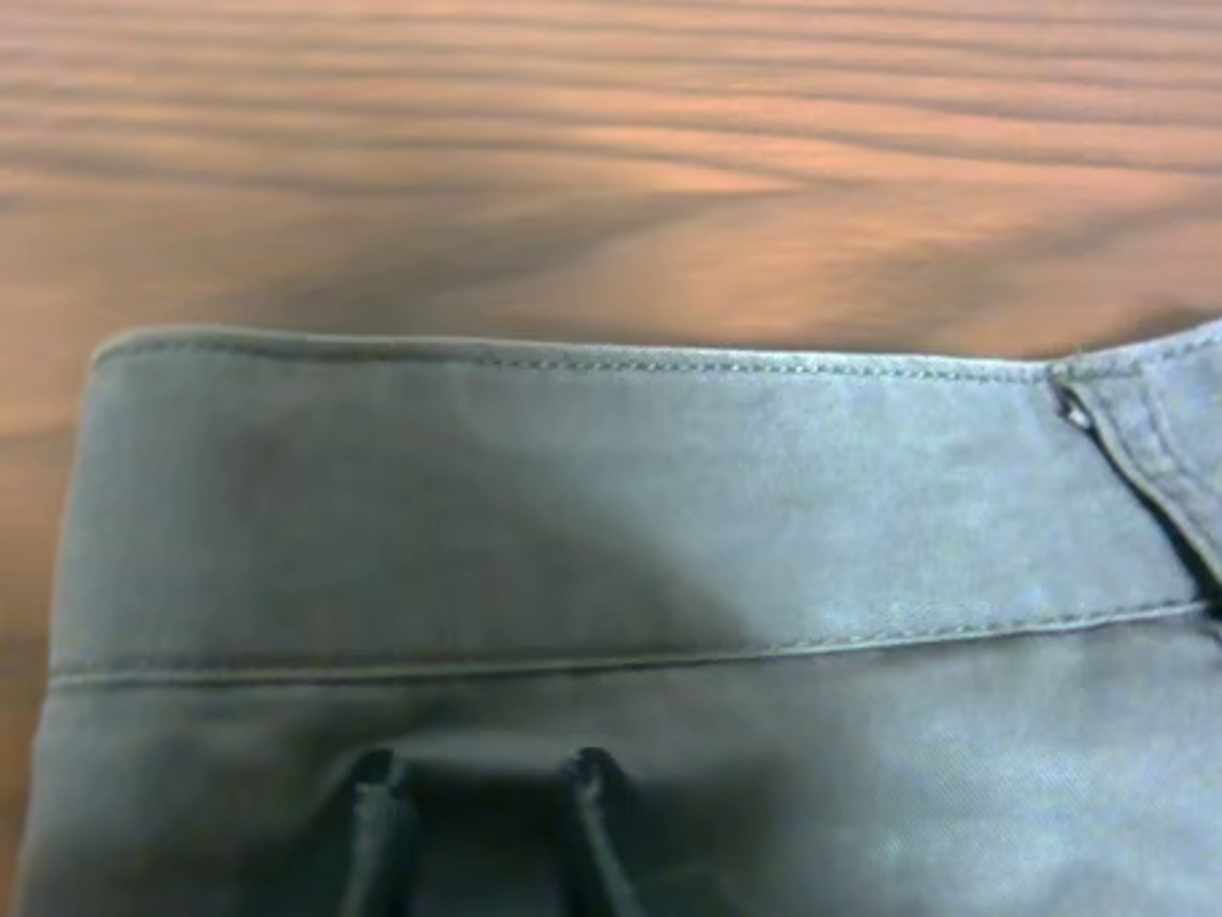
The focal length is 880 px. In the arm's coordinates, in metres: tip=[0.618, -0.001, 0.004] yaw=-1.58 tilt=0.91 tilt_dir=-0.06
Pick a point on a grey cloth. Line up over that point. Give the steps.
Grey cloth: pixel (921, 594)
Spot straight below the gripper: (473, 803)
Gap right in the image ≈ 0.061 m
Gap up in the image ≈ 0.029 m
Image right, in the arm's axes = (cos(yaw), sin(yaw)) = (cos(-1.58), sin(-1.58)) = (-0.009, -1.000)
Image up, in the arm's axes = (-sin(yaw), cos(yaw)) = (1.000, -0.009)
Move = gap right × image right + gap up × image up = 0.061 × (-0.009, -1.000) + 0.029 × (1.000, -0.009) = (0.028, -0.061) m
New position = tip + move = (0.618, -0.001) + (0.028, -0.061) = (0.646, -0.062) m
Distance to move = √(0.028² + (-0.061)²) = 0.067 m
Lined up before the move (within 0.02 m)? 0.067 ≥ 0.02, so no
